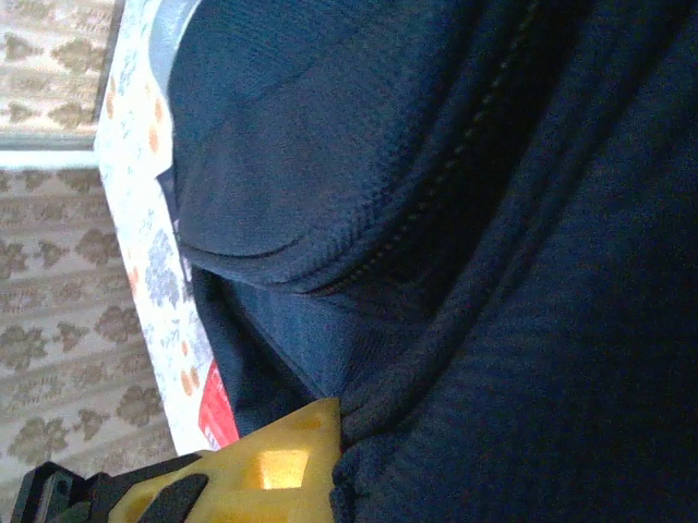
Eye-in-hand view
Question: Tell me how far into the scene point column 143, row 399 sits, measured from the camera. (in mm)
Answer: I'd say 707 millimetres.

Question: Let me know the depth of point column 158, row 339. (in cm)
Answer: I'd estimate 60.7 centimetres.

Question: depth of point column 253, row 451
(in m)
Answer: Approximately 0.070 metres.

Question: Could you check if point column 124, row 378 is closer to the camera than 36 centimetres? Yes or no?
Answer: No

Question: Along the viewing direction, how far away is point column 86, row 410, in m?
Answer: Maybe 0.658 metres.

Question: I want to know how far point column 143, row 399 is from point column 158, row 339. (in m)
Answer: It's about 0.172 metres.

